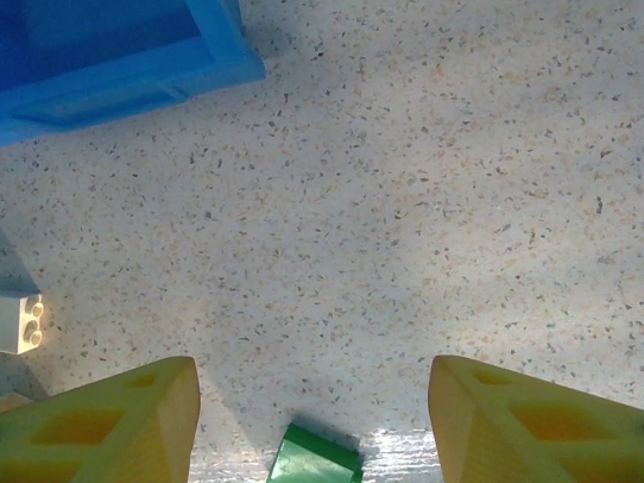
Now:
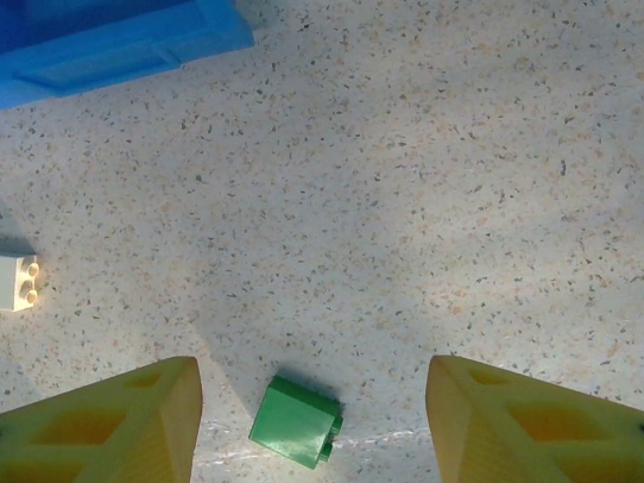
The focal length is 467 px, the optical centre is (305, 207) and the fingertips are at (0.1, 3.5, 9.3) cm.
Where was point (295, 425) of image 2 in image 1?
[312, 477]
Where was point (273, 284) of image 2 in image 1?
[288, 327]
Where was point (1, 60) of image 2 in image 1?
[0, 98]
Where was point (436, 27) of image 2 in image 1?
[460, 55]
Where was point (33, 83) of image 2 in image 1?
[34, 121]
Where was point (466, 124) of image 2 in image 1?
[493, 158]
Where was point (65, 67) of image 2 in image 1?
[68, 104]
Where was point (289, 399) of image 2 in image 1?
[305, 448]
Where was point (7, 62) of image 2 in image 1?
[6, 101]
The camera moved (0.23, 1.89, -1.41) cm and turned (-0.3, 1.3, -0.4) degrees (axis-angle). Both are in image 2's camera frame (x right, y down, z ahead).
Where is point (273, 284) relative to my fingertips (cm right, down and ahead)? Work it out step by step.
Same point in image 1: (288, 327)
Lens distortion: small
Without the rotation = (288, 327) rotated by (0.3, -1.3, 0.4) degrees = (277, 324)
Parallax in y = 324 - 284 = 40 px
Pixels from centre = 324 - 207 = 117 px
Depth = (focal length * move down - pixels from centre * move ahead) / parallax = (467 * 1.89 - 117 * (-1.41)) / 40 = (882.63 - (-164.97)) / 40 = 1047.6 / 40 = 26.2 cm
Right of the camera = (x - centre x) * depth / focal length = (273 - 305) * 26.2 / 467 = -1.8 cm
Down from the camera = (y - centre y) * depth / focal length = (284 - 207) * 26.2 / 467 = 4.3 cm
Offset = (right, down, depth) - fingertips = (-1.8, 4.3, 26.2) - (0.1, 3.5, 9.3) = (-1.9, 0.8, 16.9) cm
Between the fingers? no
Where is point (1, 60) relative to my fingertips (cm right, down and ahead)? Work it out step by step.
Same point in image 1: (0, 98)
Lens distortion: small
Without the rotation = (0, 98) rotated by (0.3, -1.3, 0.4) degrees = (-15, 92)
Parallax in y = 92 - 60 = 32 px
Pixels from centre = 92 - 207 = -115 px
Depth = (focal length * move down - pixels from centre * move ahead) / parallax = (467 * 1.89 - (-115) * (-1.41)) / 32 = (882.63 - 162.15) / 32 = 720.48 / 32 = 22.5 cm
Right of the camera ~ -14.9 cm
Down from the camera ~ -7.2 cm
Offset = (right, down, depth) - fingertips = (-14.9, -7.2, 22.5) - (0.1, 3.5, 9.3) = (-15.0, -10.7, 13.2) cm
Between the fingers? no
